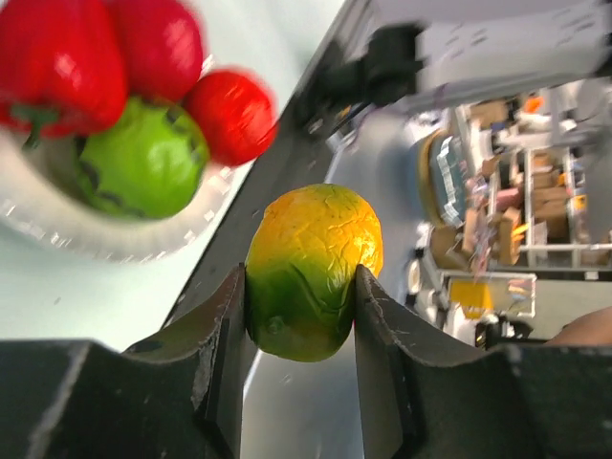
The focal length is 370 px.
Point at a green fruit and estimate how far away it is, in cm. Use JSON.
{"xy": [141, 167], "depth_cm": 21.3}
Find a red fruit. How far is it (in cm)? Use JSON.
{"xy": [230, 104], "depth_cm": 26.8}
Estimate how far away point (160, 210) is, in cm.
23.8
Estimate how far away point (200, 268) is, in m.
0.347
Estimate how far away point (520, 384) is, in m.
0.036
